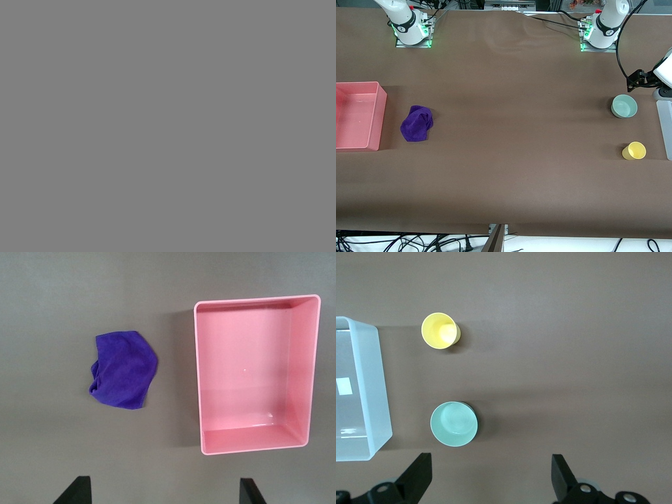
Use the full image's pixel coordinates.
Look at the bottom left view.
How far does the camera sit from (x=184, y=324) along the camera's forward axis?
57.0 cm

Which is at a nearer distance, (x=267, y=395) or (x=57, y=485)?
(x=267, y=395)

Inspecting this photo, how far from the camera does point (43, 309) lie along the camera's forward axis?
0.566 metres

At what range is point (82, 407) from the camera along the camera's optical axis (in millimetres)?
621

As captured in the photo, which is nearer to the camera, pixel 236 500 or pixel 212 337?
pixel 212 337

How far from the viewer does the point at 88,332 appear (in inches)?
22.76

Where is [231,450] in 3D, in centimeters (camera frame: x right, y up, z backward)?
(14.1, -15.9, -53.7)

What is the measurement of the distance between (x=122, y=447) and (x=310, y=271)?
1.971 ft

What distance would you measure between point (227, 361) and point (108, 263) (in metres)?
0.332

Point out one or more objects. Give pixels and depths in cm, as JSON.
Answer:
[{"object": "pink bin", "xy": [248, 371], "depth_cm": 59.1}]

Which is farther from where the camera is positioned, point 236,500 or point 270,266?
point 236,500

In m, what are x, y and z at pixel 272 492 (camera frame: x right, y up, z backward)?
(0.295, -0.322, -0.675)

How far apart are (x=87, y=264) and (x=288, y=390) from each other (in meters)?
0.536

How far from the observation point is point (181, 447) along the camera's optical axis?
25.35 inches

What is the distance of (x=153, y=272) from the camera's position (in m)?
0.545

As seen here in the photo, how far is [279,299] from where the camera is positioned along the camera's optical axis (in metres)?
0.490

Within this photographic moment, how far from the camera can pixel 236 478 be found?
665 millimetres

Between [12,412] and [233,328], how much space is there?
0.560 meters
